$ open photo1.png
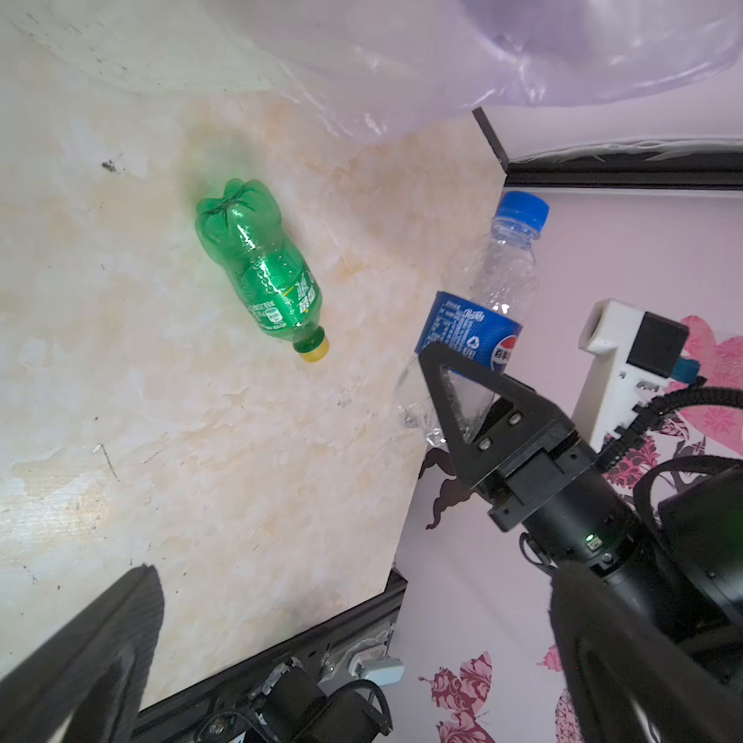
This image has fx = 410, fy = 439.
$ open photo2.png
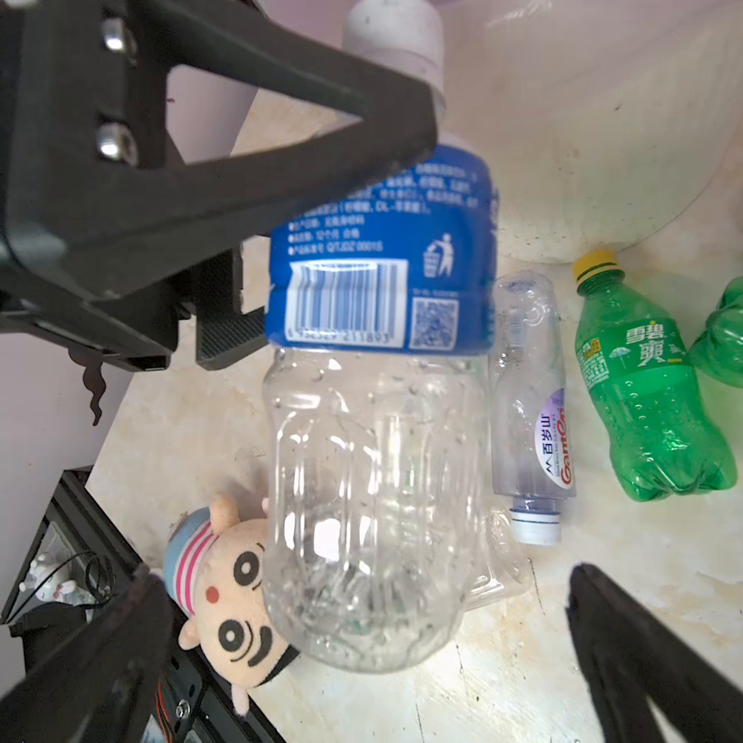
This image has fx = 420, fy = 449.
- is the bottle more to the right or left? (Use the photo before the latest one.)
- left
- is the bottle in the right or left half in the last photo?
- right
